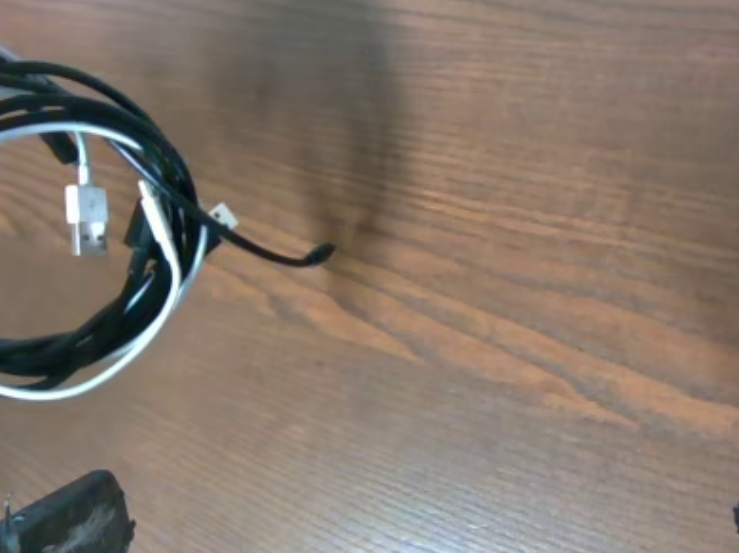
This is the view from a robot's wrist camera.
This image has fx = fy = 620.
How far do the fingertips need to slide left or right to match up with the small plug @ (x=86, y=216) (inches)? left: 4.7
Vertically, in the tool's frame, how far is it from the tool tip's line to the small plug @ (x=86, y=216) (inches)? up: 0.4
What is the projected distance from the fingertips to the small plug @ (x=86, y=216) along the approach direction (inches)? 5.5
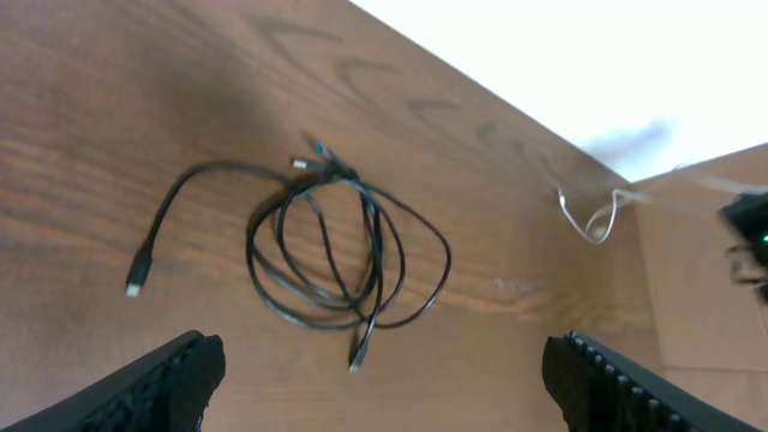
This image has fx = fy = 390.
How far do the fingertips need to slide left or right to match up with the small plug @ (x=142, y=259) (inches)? left: 6.7
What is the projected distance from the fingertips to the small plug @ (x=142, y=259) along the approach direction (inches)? 6.2
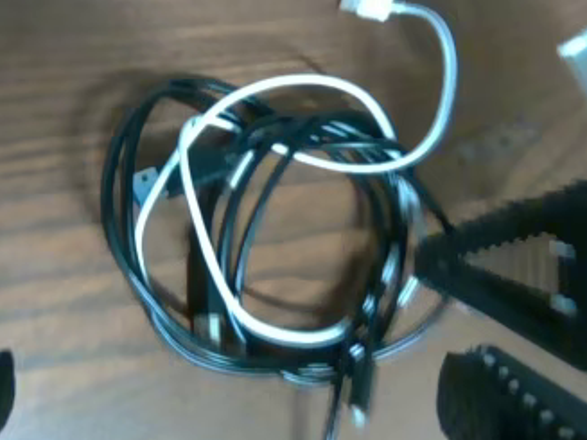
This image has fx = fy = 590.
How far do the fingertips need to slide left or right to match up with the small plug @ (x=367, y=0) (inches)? right: 2.8
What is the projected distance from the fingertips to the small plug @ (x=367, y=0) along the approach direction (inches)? 9.4
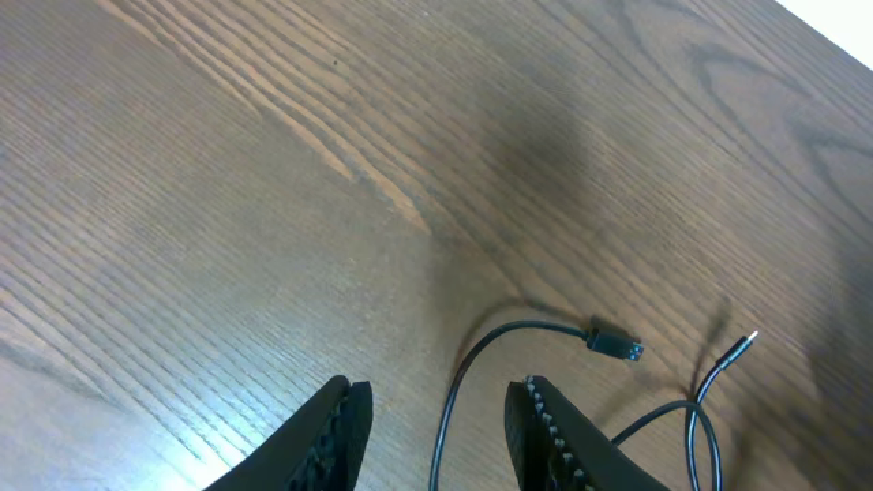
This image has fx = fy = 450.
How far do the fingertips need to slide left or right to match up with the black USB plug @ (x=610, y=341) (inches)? right: 4.4
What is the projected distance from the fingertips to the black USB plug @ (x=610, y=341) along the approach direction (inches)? 6.4
